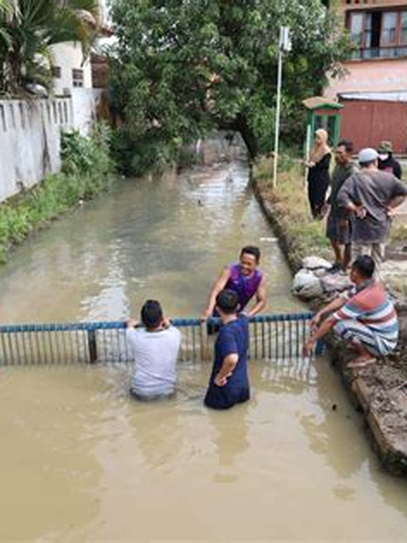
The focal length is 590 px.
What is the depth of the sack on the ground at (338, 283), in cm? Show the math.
Opposite edges: (321, 284), (351, 282)
Physical size ≈ 38.4 cm
Size in pixels = √((351 − 321)² + (284 − 282)²) = 30 px
Distance = focal length × physical size / size in pixels = 590 × 38.4 / 30 = 755.2 cm
